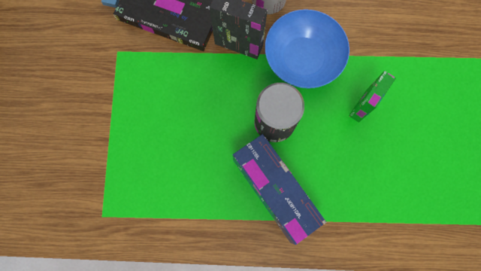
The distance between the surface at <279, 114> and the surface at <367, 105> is 0.147 metres.
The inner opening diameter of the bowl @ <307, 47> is 0.146 metres.
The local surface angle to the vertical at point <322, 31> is 53°.
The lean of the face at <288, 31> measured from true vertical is 56°.
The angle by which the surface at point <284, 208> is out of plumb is 90°.
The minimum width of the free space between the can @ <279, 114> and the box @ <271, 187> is 0.007 metres.
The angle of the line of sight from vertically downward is 12°.
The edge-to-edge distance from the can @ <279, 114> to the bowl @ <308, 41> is 0.026 metres.
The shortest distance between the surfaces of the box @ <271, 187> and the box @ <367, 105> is 0.158 metres.
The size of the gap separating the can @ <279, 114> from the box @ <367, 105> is 0.097 metres.
